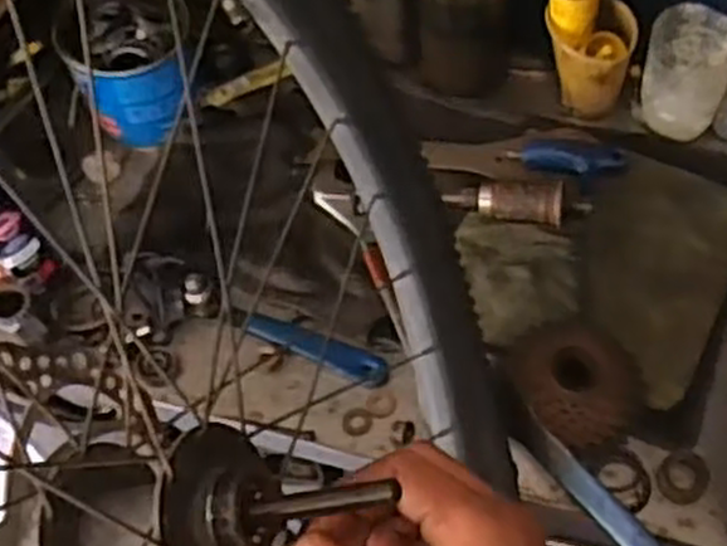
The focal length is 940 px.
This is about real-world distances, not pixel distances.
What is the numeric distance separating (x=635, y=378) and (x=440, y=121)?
10.98 inches

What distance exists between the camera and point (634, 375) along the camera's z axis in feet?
2.170

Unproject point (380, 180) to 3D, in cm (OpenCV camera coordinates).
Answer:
(1.2, -5.4, 56.7)

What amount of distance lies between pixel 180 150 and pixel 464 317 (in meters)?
0.291

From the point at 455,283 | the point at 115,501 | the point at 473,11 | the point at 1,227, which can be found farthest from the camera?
the point at 473,11

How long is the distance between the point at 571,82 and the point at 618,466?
32.5 cm

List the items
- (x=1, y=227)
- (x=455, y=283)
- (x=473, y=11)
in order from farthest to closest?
1. (x=473, y=11)
2. (x=1, y=227)
3. (x=455, y=283)

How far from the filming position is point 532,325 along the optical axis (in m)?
0.685

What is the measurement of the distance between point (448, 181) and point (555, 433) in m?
0.246

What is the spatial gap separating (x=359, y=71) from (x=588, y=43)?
0.287m

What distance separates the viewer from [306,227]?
77.0 centimetres

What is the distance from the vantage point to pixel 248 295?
2.366ft

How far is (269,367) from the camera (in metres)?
0.695

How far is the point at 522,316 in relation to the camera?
2.272 feet

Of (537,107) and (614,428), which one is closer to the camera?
(614,428)

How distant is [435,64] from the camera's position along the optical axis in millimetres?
817

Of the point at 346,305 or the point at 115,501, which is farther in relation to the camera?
the point at 346,305

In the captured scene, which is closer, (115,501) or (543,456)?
(115,501)

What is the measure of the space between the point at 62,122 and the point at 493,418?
0.454 meters

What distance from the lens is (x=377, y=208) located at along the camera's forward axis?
0.574 m

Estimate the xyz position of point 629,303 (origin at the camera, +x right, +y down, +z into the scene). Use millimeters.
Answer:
(205, 23, 702)

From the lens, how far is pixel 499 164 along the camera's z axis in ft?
2.542

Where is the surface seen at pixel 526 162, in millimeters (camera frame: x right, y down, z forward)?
(134, -89, 762)
